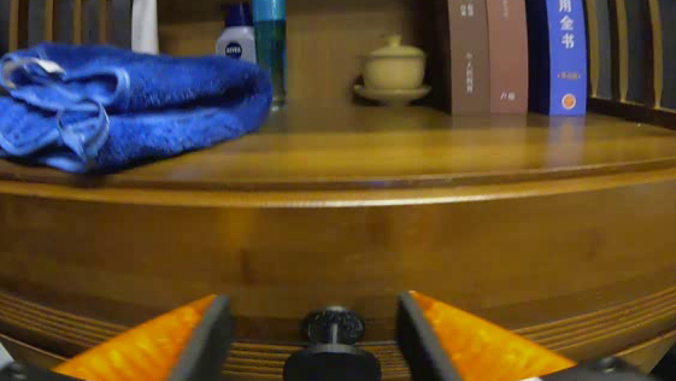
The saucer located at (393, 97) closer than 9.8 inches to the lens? No.
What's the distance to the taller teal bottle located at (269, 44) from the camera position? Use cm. 37.6
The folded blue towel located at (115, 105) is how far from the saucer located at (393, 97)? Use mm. 278
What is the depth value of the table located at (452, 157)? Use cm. 18.0
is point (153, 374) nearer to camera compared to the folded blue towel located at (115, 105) Yes.
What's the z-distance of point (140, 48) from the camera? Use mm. 378
